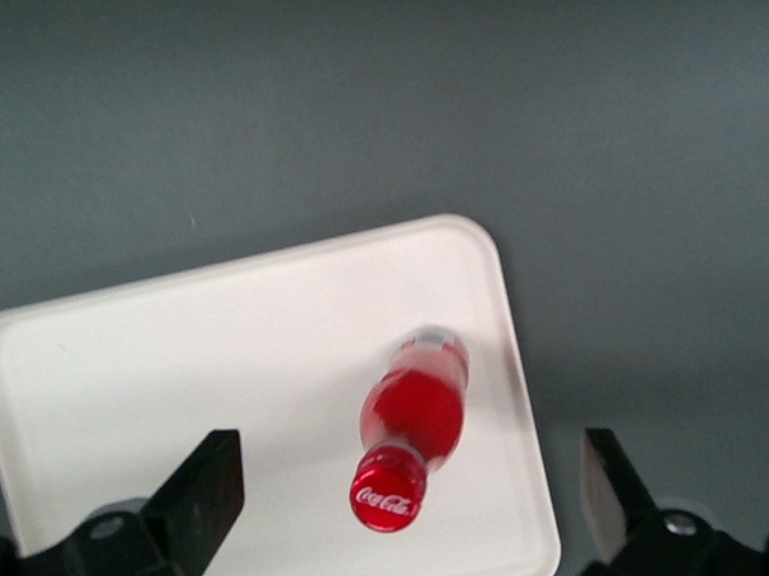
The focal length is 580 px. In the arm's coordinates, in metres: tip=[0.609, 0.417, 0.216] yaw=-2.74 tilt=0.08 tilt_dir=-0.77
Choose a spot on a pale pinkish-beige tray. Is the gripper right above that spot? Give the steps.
Pale pinkish-beige tray: at (193, 361)
Where the gripper would land: (439, 310)
Error right in the image ≈ -0.153 m
Error up in the image ≈ -0.030 m
Image right, in the arm's axes = (cos(yaw), sin(yaw)) = (cos(-2.74), sin(-2.74)) = (-0.920, -0.391)
Image up, in the arm's axes = (-sin(yaw), cos(yaw)) = (0.391, -0.920)
Move = error right × image right + error up × image up = -0.153 × (-0.920, -0.391) + (-0.030) × (0.391, -0.920) = (0.129, 0.087) m
Goal = tip + move = (0.609, 0.417) + (0.129, 0.087) = (0.738, 0.504) m
Distance to move = √(0.129² + 0.087²) = 0.156 m
Lined up (within 0.02 m)? 0.156 ≥ 0.02, so no
